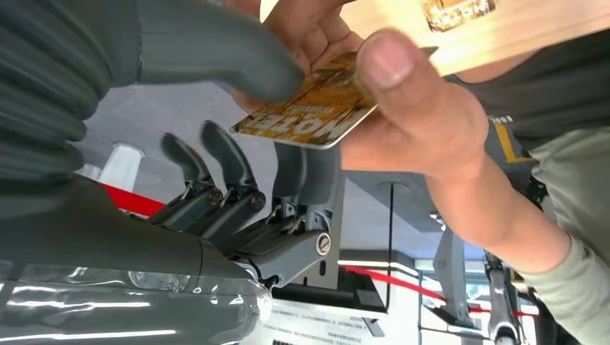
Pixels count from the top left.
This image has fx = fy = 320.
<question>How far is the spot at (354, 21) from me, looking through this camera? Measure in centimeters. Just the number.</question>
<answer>34.5</answer>
